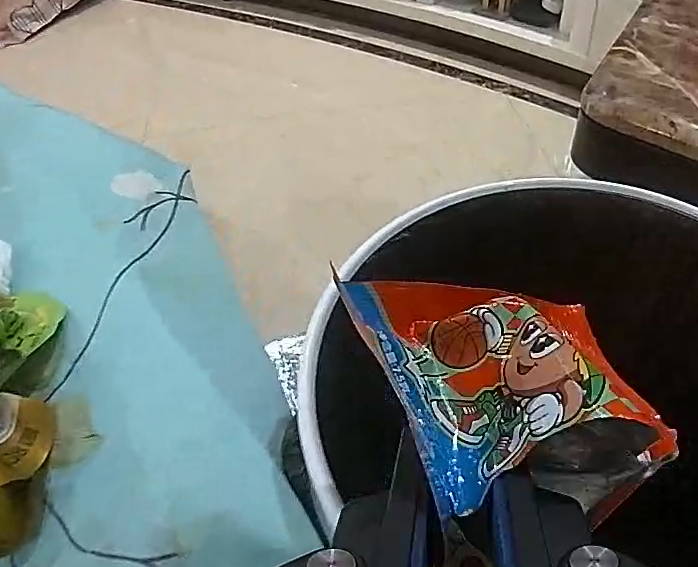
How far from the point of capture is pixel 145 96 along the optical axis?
145.2 centimetres

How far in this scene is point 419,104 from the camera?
1355mm

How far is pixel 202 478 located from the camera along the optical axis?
18.6 cm

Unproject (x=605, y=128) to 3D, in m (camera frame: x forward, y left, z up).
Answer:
(0.404, -0.177, 0.110)

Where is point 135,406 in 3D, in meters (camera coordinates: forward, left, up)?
(0.208, 0.076, -0.042)

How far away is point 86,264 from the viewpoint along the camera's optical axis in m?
0.264

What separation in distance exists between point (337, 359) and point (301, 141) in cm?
113.9

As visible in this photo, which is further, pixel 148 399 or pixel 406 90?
pixel 406 90

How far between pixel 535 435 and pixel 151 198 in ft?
0.824

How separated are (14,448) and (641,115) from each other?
1.353 feet

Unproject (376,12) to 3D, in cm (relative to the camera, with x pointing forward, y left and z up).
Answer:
(157.0, -5.4, 72.3)

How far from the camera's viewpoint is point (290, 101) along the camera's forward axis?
1385mm

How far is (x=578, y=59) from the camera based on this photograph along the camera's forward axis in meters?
1.299

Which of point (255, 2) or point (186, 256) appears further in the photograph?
point (255, 2)

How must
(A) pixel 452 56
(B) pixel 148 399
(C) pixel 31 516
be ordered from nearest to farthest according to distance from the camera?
(C) pixel 31 516
(B) pixel 148 399
(A) pixel 452 56

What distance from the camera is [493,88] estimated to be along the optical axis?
1395 millimetres

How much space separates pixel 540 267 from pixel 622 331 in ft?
0.144

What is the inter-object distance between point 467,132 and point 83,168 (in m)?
1.060

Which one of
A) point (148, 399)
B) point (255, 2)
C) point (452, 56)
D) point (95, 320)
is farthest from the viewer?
point (255, 2)

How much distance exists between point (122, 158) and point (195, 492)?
0.213m

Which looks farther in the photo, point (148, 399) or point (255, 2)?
point (255, 2)

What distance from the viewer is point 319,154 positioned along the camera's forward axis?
1.235 metres

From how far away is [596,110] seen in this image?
41.0 cm
